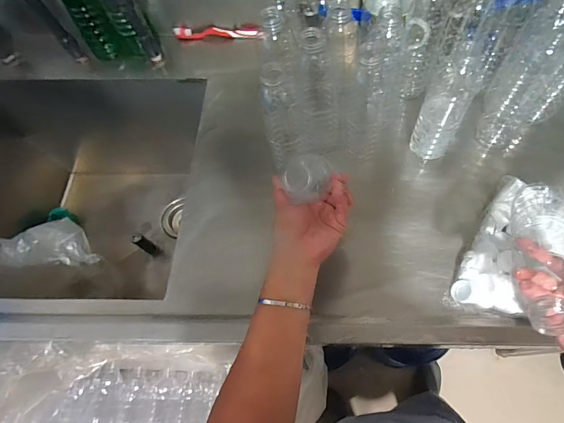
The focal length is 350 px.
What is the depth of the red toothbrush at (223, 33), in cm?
70.4
